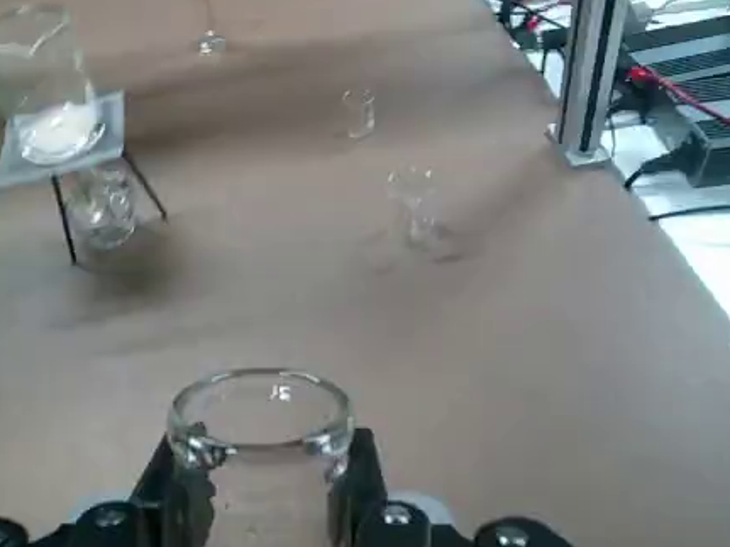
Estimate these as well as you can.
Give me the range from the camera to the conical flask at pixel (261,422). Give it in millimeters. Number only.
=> 154
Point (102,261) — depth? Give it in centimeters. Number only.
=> 69
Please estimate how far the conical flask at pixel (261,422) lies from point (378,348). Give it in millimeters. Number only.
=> 437
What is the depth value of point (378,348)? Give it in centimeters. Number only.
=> 59
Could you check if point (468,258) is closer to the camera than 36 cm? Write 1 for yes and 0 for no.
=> 0
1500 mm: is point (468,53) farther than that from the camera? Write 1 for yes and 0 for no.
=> 0
